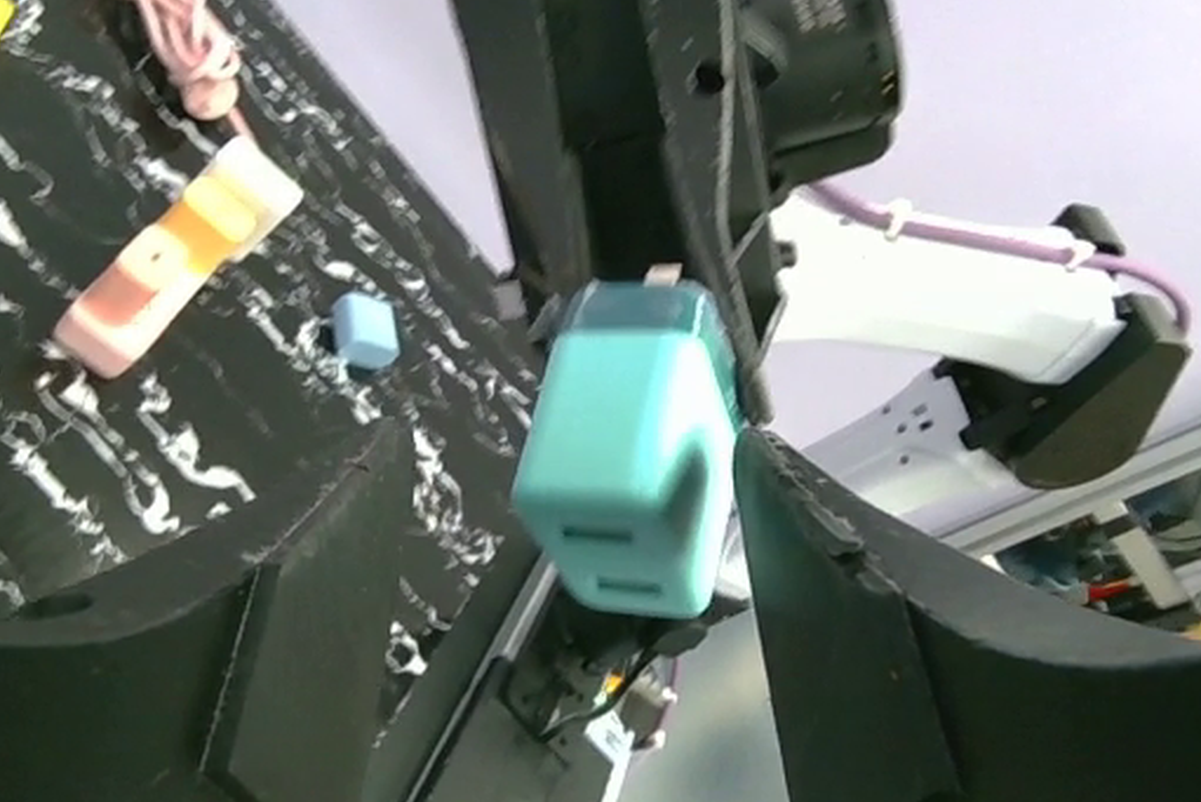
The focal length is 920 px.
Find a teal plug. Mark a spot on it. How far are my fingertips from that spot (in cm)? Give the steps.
Where the fingertips would meet: at (574, 447), depth ≈ 14.9 cm
Teal plug: at (621, 495), depth ≈ 13.7 cm
Forward = object depth - fingertip depth = 13.7 - 14.9 = -1.2 cm
Right of the fingertips ≈ 0.7 cm
Down from the fingertips ≈ 0.6 cm
Straight-line distance = √(forward² + right² + down²) = √((-1.2)² + 0.7² + 0.6²) = 1.5 cm
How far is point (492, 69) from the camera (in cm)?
21.6
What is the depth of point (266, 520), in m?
0.099
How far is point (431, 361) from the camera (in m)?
0.736
